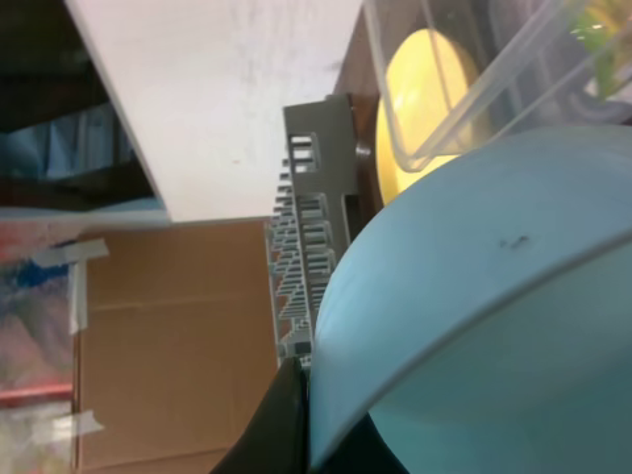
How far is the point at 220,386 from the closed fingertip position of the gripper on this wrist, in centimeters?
108.9

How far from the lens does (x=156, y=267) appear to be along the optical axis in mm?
1159

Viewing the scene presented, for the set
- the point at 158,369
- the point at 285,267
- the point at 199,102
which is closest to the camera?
the point at 199,102

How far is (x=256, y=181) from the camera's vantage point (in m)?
1.014

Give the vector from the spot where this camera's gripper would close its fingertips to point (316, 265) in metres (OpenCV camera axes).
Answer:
(0.003, 0.002, 0.453)

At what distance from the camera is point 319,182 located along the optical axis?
584 millimetres

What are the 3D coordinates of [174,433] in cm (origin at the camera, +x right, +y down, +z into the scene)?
(-35.3, 49.1, 105.5)

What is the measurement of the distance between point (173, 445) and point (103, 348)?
1.000 ft

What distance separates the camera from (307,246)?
0.555m

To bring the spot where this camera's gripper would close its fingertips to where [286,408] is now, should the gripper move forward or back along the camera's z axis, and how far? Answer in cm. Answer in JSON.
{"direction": "back", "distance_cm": 2.1}

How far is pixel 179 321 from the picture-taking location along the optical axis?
1.128 metres

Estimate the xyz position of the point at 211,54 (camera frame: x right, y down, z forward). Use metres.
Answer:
(-0.150, -0.261, 0.605)

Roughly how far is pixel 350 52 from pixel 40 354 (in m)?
1.055

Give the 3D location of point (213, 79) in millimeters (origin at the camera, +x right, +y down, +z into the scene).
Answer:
(-159, -245, 660)

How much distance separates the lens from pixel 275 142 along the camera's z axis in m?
0.854

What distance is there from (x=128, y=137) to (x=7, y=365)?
2.356 ft

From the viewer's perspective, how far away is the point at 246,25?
1.835ft

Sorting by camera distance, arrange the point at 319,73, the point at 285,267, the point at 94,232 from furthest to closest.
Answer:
the point at 94,232 > the point at 285,267 > the point at 319,73

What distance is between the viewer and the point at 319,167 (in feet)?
1.937

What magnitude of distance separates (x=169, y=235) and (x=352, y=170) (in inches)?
29.81

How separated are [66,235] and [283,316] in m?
0.664

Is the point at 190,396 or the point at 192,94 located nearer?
the point at 192,94

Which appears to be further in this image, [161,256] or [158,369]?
[161,256]

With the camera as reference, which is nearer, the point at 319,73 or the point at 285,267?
the point at 319,73

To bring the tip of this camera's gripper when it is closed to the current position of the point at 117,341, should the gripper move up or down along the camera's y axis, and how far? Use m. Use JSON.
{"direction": "down", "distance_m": 0.238}

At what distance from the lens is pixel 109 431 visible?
1.042m

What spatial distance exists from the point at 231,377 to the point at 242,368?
3.8 cm
